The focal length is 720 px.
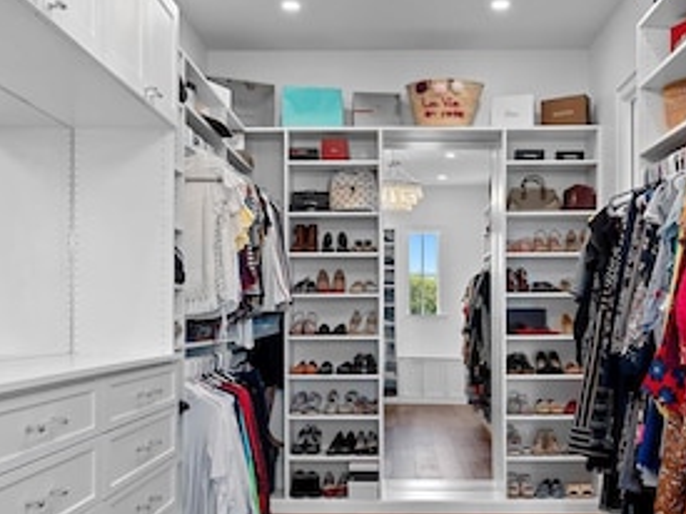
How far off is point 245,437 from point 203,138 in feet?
4.99

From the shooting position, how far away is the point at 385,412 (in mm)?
4637

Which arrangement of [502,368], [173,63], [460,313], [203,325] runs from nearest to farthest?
[173,63] < [203,325] < [502,368] < [460,313]

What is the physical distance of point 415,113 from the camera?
4.50 metres

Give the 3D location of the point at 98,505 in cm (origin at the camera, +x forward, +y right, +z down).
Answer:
(202, -68, 70)

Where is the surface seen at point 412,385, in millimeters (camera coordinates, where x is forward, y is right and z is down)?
(5112, 518, 941)

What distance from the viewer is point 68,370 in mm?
1902

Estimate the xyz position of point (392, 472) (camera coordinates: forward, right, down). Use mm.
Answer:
(4736, 347, 1464)

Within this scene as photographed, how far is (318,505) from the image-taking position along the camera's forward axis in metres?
4.32

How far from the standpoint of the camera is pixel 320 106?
15.2ft

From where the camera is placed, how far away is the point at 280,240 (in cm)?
428

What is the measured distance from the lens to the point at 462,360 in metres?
5.30

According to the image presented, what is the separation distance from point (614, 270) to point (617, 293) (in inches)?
3.3

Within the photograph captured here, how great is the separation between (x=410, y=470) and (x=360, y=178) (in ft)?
6.52

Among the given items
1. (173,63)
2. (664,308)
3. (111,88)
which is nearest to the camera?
(664,308)

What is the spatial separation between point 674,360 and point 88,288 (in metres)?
1.98

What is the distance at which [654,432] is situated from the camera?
6.39 ft

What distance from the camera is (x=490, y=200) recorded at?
194 inches

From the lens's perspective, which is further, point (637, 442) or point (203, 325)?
point (203, 325)

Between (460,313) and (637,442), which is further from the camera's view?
(460,313)

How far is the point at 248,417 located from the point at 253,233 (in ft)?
3.16

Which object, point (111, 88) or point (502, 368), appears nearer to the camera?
point (111, 88)

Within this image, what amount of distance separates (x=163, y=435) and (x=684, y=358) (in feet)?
5.80
